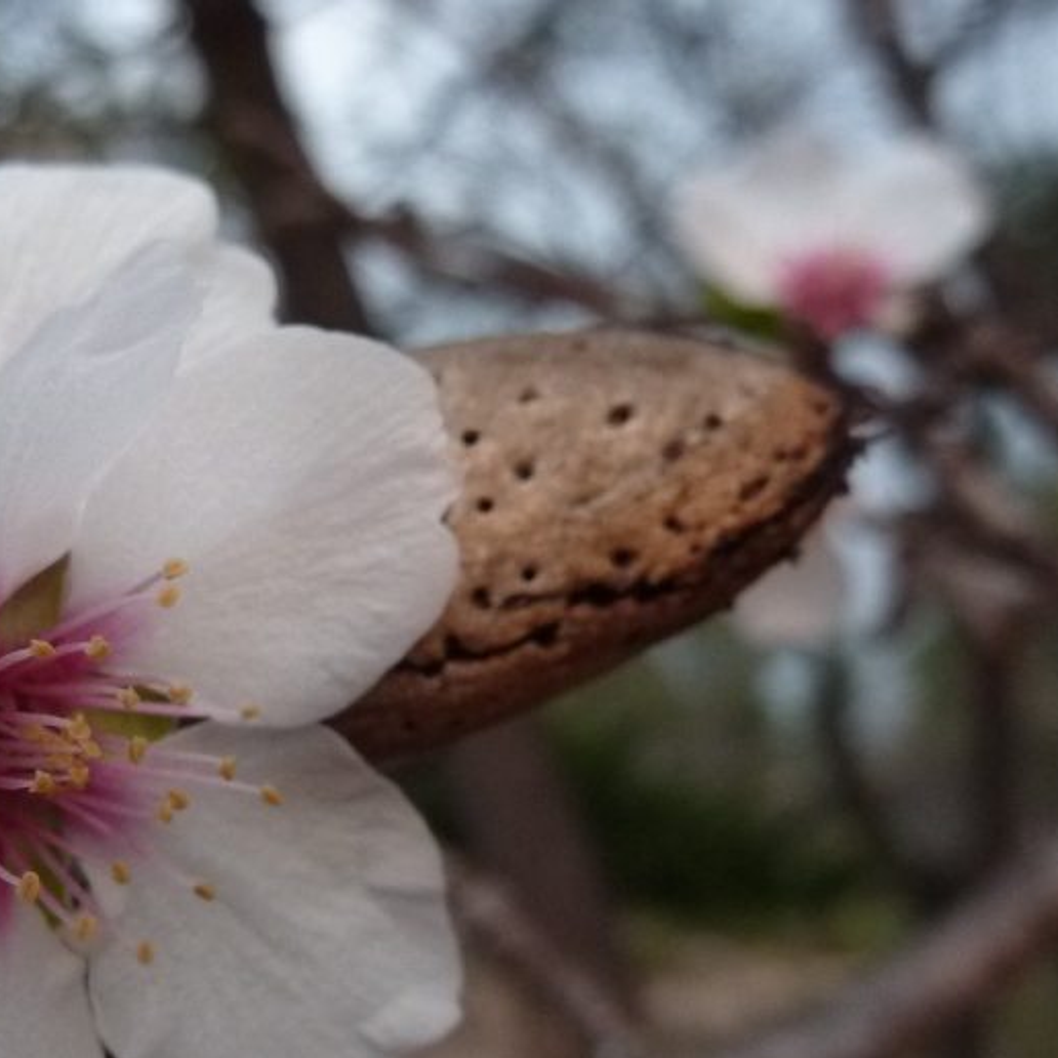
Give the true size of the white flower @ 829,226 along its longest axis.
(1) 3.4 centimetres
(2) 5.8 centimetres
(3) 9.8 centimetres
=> (1)
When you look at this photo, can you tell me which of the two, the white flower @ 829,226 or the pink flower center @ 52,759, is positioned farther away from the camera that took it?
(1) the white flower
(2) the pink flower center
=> (1)
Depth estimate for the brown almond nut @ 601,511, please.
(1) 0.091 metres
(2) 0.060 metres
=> (1)
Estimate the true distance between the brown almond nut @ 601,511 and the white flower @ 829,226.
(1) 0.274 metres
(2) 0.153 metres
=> (2)
